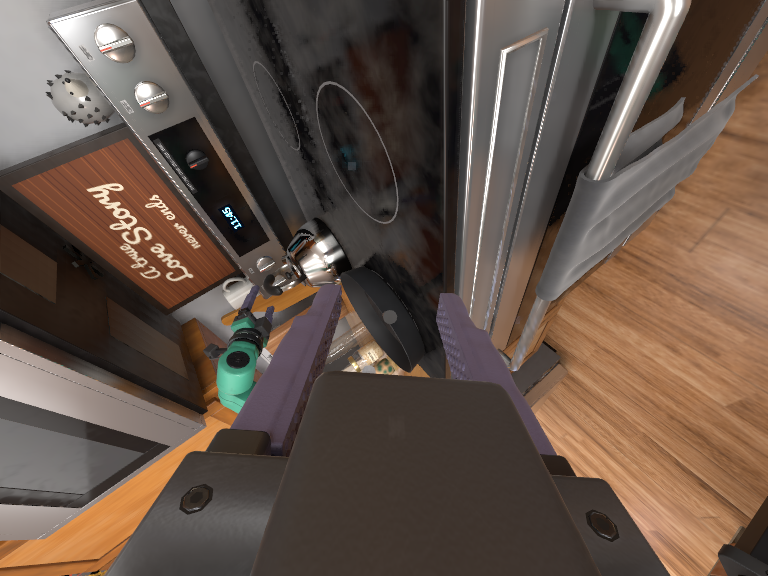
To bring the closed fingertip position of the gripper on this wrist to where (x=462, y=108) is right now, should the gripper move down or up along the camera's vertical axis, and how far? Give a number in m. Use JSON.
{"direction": "up", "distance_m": 0.160}

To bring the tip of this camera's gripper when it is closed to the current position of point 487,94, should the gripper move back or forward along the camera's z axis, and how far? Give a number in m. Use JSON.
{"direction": "forward", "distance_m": 0.083}

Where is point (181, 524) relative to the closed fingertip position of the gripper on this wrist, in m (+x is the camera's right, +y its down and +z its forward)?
(-0.034, 0.028, -0.122)

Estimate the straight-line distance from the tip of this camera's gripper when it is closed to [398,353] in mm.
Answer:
689

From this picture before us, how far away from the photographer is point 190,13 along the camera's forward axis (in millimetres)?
586

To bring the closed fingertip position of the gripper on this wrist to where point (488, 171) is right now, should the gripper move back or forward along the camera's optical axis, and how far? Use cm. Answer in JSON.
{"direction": "forward", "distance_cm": 14.1}

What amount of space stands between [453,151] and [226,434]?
282 mm

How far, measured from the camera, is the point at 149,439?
738mm

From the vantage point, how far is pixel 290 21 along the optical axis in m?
0.372

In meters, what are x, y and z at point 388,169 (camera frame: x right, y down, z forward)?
(0.005, -0.145, 0.377)

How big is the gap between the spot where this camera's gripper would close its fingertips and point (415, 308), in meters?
0.427

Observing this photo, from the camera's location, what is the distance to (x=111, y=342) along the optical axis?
0.653m

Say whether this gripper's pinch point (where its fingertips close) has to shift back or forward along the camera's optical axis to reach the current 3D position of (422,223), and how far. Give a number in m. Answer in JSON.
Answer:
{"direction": "forward", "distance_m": 0.214}

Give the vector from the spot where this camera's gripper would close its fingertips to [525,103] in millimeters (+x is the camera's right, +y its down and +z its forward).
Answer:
(128, -179, 117)

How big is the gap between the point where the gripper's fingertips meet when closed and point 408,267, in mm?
338

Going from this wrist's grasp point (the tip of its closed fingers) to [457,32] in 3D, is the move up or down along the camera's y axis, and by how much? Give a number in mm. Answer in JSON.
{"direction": "up", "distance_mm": 185}

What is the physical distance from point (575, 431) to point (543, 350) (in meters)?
0.837

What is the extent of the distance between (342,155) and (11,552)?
51.98 inches

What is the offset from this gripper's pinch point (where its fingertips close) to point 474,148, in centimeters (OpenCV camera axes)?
(7.9, -13.5, 11.3)

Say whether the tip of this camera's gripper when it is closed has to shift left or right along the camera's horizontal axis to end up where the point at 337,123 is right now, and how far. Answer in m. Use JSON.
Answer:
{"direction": "left", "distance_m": 0.067}
